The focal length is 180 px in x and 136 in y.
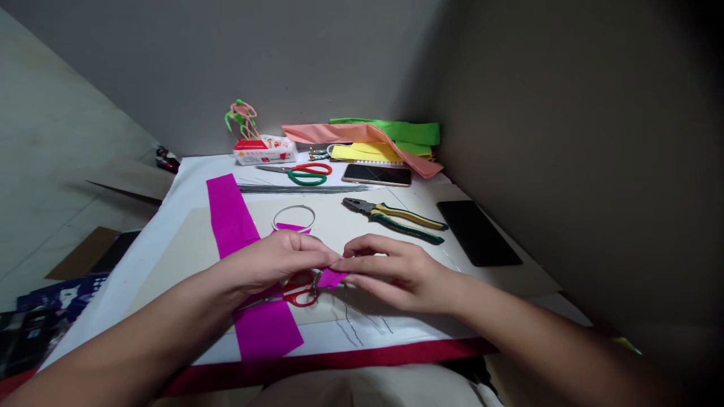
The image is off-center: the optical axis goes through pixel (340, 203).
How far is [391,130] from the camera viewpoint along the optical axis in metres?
0.530

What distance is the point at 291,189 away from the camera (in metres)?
0.431

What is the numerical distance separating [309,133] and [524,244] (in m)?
0.583

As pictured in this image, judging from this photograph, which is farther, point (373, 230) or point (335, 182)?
point (335, 182)

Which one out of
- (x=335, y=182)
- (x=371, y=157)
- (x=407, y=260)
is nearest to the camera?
(x=407, y=260)

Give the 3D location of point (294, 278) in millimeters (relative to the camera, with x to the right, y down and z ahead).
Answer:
(-68, 148, 262)

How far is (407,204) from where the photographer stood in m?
0.366

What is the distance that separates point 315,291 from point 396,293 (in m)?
0.140

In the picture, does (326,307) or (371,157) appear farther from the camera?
(371,157)

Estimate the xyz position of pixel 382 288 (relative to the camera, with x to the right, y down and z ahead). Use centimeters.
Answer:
(3.9, 10.7, 16.7)

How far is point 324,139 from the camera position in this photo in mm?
532

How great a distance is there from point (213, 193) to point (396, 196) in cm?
43.4

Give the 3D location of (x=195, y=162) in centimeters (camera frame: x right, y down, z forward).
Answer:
(-45.8, -17.4, 55.6)

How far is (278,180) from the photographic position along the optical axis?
0.460 metres

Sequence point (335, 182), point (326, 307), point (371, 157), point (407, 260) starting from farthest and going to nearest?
point (371, 157) > point (335, 182) > point (326, 307) > point (407, 260)

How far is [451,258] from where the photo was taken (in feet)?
0.932

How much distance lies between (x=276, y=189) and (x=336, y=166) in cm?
18.0

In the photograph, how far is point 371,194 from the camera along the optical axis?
400mm

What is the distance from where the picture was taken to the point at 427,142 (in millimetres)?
458

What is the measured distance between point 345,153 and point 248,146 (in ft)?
0.879

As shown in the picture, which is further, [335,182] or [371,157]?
[371,157]

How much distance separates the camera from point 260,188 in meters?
0.440

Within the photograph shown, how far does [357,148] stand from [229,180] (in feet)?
1.220
